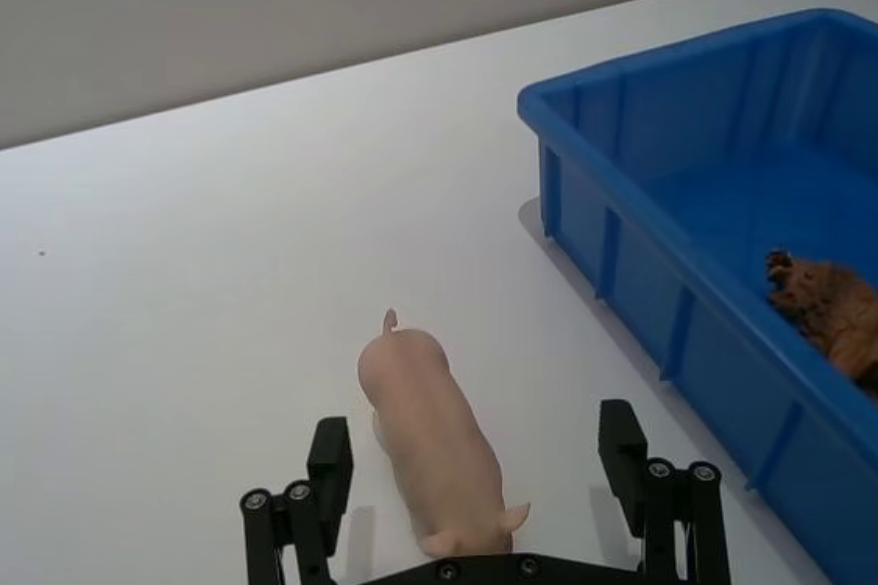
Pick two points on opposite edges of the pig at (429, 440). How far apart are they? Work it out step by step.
Physical size ≈ 2.5 cm
Opposite edges: (392, 462), (473, 416)
Apparent size = √((473 - 392)² + (462 - 416)²) = 93 px
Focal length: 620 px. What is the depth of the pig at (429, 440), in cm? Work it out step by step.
Depth = focal length · physical size / apparent size = 620 · 2.5 / 93 = 16.7 cm
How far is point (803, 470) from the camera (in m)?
0.166
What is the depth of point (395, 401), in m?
0.169
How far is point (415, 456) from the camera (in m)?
0.157
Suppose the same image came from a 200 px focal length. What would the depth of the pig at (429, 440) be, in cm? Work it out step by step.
Depth = focal length · physical size / apparent size = 200 · 2.5 / 93 = 5.4 cm
